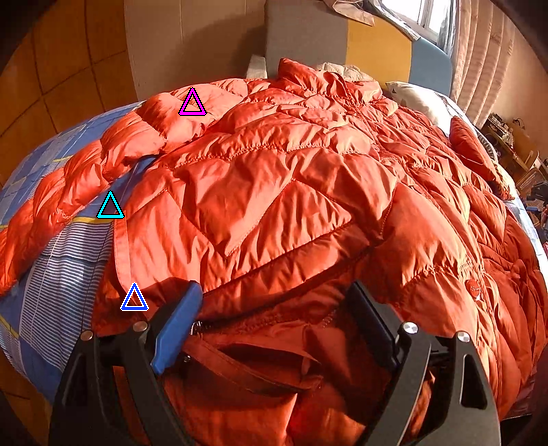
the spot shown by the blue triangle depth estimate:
3.7 in.
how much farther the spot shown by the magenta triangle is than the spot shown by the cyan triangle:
2.6 in.
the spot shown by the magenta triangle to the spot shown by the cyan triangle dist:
6.7 in.
